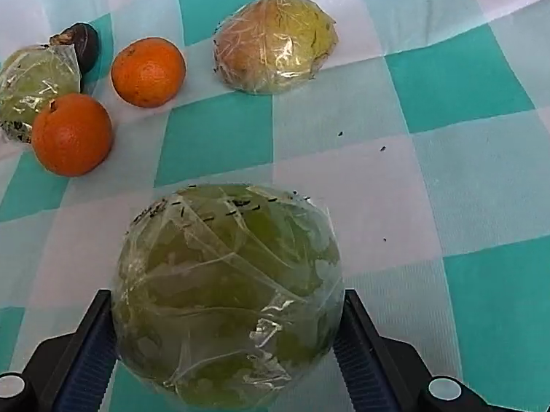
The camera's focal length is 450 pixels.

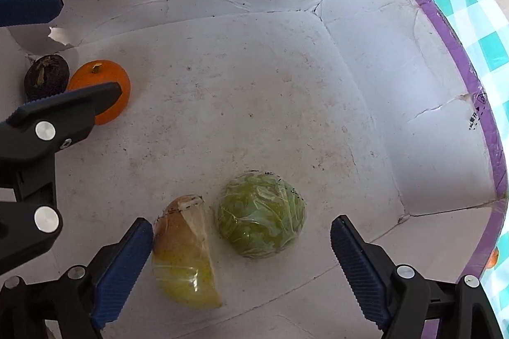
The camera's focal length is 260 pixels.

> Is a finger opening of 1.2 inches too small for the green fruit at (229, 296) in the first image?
Yes
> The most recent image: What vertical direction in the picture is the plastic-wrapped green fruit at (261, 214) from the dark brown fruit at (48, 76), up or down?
down
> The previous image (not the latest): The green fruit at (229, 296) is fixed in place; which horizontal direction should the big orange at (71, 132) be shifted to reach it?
right
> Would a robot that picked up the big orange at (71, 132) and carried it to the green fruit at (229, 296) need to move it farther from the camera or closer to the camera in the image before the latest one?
closer
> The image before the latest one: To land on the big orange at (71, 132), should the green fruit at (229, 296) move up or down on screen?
up
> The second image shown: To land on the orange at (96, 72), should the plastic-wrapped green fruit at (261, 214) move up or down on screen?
up
